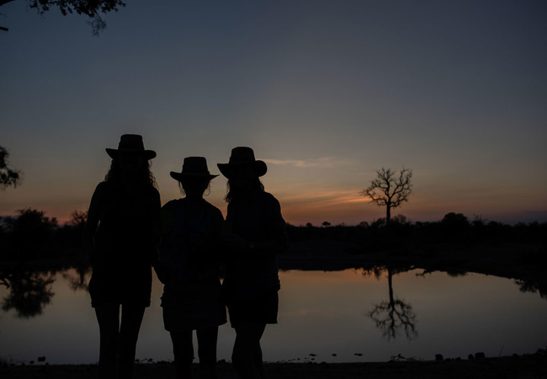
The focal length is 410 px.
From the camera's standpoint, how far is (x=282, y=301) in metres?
12.2

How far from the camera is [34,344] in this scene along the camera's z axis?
26.8 feet

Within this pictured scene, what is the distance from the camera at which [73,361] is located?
6902mm

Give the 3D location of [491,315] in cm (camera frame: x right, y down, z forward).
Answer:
(523, 302, 982)

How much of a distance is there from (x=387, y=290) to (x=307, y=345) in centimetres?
710

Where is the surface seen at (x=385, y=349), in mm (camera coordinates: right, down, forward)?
(2022, 2892, 7410)

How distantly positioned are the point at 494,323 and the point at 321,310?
4002 millimetres

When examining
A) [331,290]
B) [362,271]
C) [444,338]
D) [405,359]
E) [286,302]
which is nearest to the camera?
[405,359]

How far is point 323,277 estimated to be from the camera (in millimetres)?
18266

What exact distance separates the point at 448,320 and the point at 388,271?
11.0m

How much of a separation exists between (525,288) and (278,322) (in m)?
9.26

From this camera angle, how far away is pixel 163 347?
303 inches

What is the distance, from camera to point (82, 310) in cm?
1164

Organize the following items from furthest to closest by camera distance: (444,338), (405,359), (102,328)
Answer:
(444,338) > (405,359) > (102,328)

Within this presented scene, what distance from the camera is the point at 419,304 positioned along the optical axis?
1141cm

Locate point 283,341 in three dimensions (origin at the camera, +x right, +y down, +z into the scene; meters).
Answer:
(0.19, 2.95, 7.93)

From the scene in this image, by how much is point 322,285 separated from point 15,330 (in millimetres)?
9997

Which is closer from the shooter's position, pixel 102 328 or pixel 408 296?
pixel 102 328

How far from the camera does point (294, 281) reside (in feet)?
54.8

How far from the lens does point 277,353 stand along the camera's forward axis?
23.6 ft

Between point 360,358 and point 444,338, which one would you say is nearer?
point 360,358

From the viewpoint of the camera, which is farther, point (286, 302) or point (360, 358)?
point (286, 302)

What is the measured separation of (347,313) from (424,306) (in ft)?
7.64
